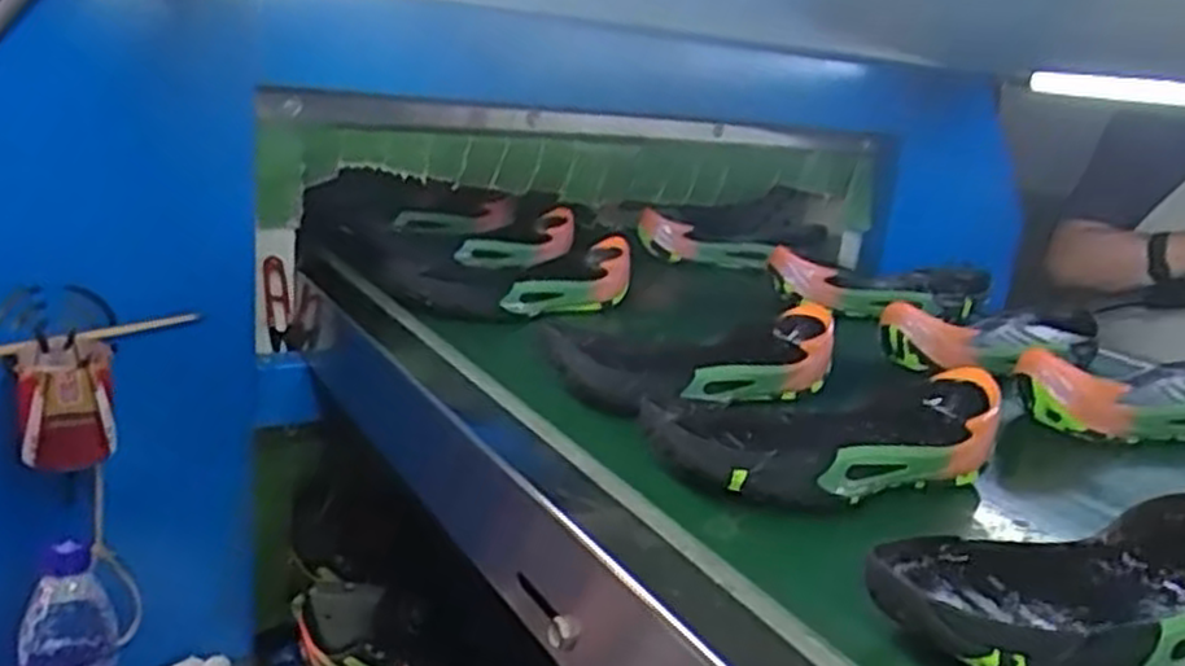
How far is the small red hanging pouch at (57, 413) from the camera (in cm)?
75.0
